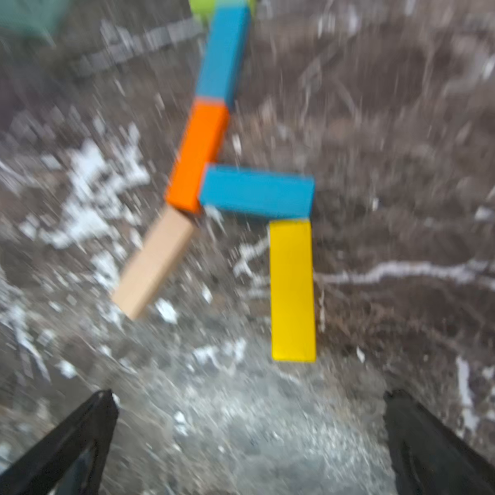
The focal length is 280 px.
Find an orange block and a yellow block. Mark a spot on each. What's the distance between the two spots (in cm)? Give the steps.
Orange block: at (208, 122), depth: about 23.3 cm
Yellow block: at (290, 232), depth: about 20.1 cm
Gap in the image plane: about 10.9 cm
Depth gap = 23.3 - 20.1 = 3.2 cm
Distance = sqrt(gap in the image plane^2 + depth gap^2) = sqrt(10.9^2 + 3.2^2) = 11.4 cm
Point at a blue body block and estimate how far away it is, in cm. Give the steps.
Pixel: (268, 194)
Opposite edges: (201, 186), (312, 200)
Size in pixels = sqrt((312 - 201)^2 + (200 - 186)^2) = 112 px
Physical size: about 8.8 cm
Distance = focal length * physical size / size in pixels = 280 * 8.8 / 112 = 22.0 cm
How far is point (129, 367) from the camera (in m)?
0.24
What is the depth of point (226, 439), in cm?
20.6
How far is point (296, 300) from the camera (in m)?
0.19
